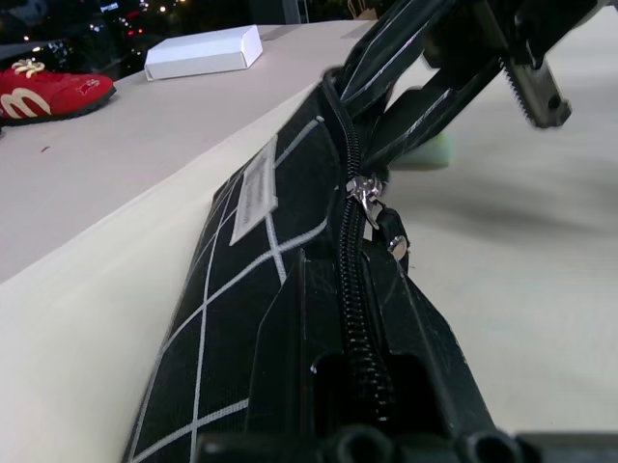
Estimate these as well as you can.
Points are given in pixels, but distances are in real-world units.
Question: How far is pixel (401,301) from pixel (442,249)?
Answer: Just about 133 mm.

Question: Tell me: pixel (50,109) or pixel (442,249), which is nearer the camera?
Answer: Looks like pixel (442,249).

Question: Give the depth of pixel (411,311) relative to the camera.
Answer: The depth is 70 mm.

